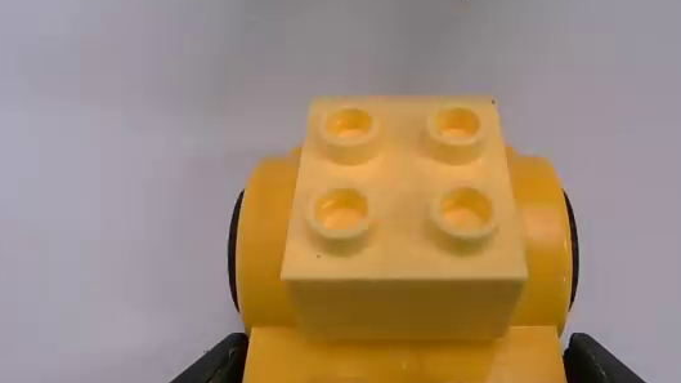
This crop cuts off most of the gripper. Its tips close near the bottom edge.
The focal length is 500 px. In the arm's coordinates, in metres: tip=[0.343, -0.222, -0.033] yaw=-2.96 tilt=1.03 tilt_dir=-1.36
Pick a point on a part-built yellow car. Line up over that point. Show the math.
Part-built yellow car: pixel (402, 364)
Going straight down, the gripper lands at: (402, 365)
Gap right in the image ≈ 0.000 m
Gap up in the image ≈ -0.003 m
Image right, in the arm's axes = (cos(yaw), sin(yaw)) = (cos(-2.96), sin(-2.96)) = (-0.984, -0.181)
Image up, in the arm's axes = (-sin(yaw), cos(yaw)) = (0.181, -0.984)
Move = gap right × image right + gap up × image up = 0.000 × (-0.984, -0.181) + (-0.003) × (0.181, -0.984) = (-0.001, 0.003) m
Target = tip + move = (0.343, -0.222) + (-0.001, 0.003) = (0.342, -0.219) m
Length of the move = √((-0.001)² + 0.003²) = 0.003 m
Lined up before the move (within 0.02 m)? 0.003 < 0.02, so yes
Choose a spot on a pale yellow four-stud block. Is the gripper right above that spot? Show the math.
Pale yellow four-stud block: pixel (402, 301)
Going straight down, the gripper lands at: (402, 365)
Gap right in the image ≈ 0.001 m
Gap up in the image ≈ 0.002 m
Image right, in the arm's axes = (cos(yaw), sin(yaw)) = (cos(-2.96), sin(-2.96)) = (-0.984, -0.181)
Image up, in the arm's axes = (-sin(yaw), cos(yaw)) = (0.181, -0.984)
Move = gap right × image right + gap up × image up = 0.001 × (-0.984, -0.181) + 0.002 × (0.181, -0.984) = (-0.001, -0.002) m
Target = tip + move = (0.343, -0.222) + (-0.001, -0.002) = (0.342, -0.224) m
Length of the move = √((-0.001)² + (-0.002)²) = 0.002 m
Lined up (within 0.02 m)? 0.002 < 0.02, so yes
